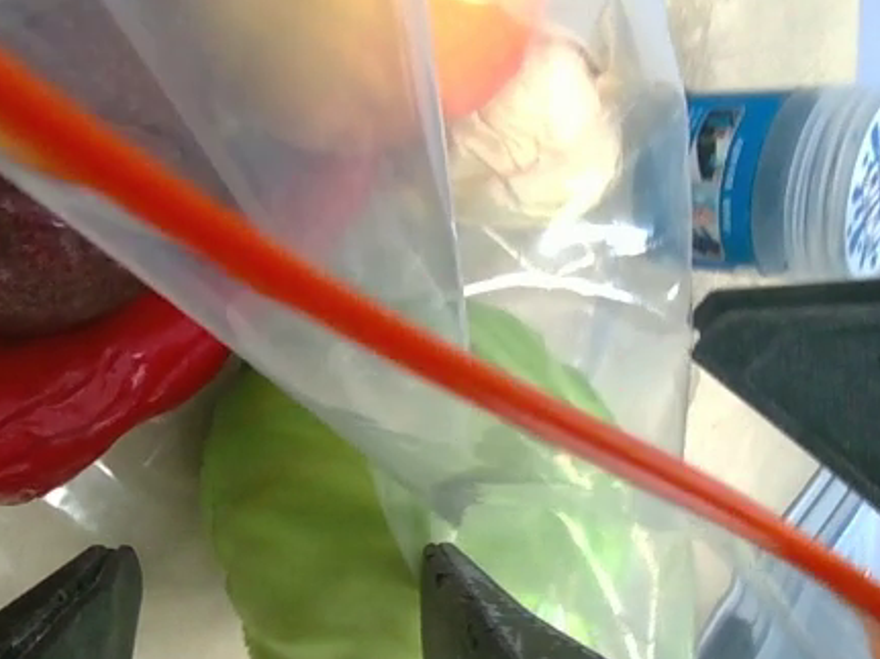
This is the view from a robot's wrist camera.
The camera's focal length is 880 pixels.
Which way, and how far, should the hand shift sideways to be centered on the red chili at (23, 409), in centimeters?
left: 4.0 cm
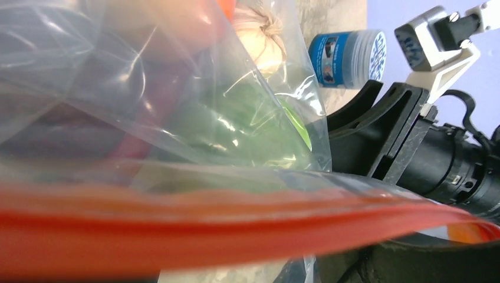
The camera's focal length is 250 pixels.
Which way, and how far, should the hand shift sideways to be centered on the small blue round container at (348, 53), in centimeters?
right: 10.6 cm
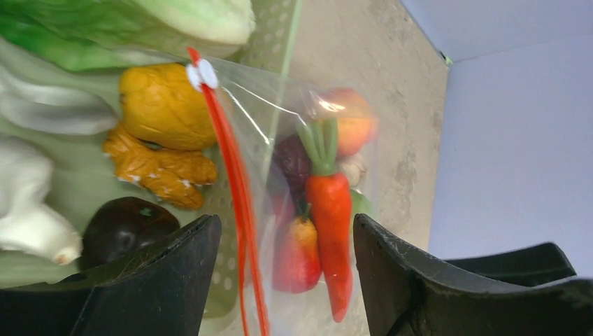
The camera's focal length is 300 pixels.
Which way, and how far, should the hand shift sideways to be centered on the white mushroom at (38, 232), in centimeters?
left: 14.1 cm
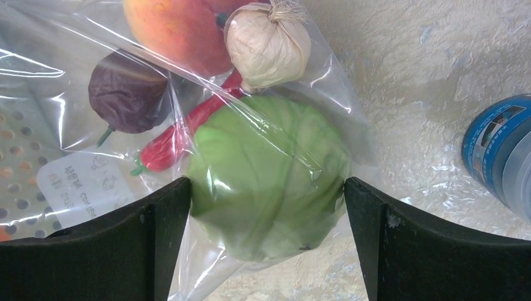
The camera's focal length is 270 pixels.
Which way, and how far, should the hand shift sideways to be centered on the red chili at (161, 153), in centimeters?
left: 8.4 cm
